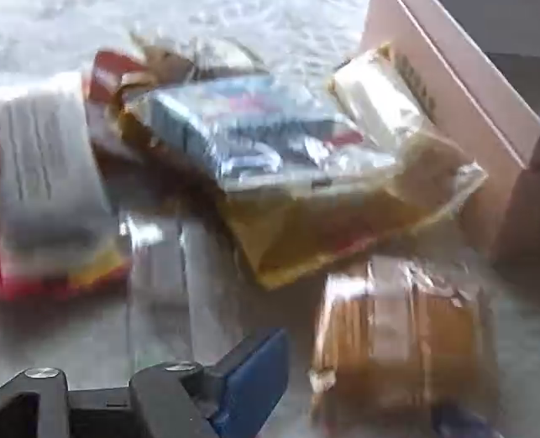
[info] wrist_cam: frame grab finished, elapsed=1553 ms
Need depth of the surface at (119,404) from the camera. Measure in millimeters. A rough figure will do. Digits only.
91
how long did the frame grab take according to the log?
the log says it took 1553 ms.
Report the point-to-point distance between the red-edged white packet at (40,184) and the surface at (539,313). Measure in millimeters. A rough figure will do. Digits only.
196
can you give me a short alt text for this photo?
blurry view of wrapped packets near a gripper
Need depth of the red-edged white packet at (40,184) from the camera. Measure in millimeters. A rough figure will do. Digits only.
223
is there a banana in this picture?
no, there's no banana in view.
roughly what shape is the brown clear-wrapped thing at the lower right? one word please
rectangular
